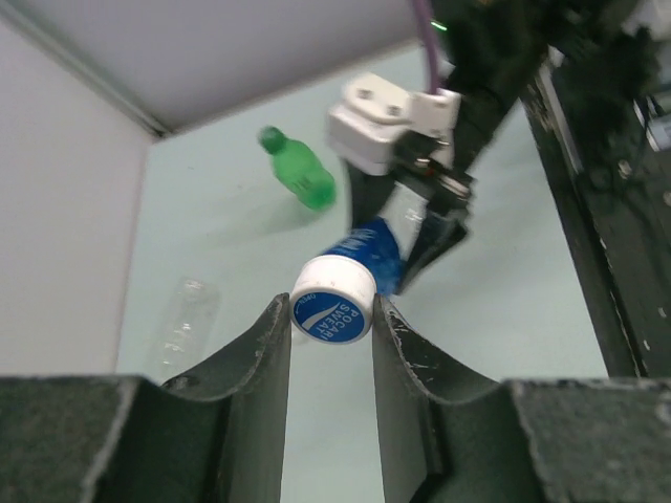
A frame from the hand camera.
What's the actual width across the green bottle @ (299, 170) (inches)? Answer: around 2.3 in
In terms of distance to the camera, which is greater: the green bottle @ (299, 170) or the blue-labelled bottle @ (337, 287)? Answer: the green bottle
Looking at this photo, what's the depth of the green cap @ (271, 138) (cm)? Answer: around 50.3 cm
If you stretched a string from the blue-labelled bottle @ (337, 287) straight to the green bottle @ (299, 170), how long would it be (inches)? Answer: around 16.8 in
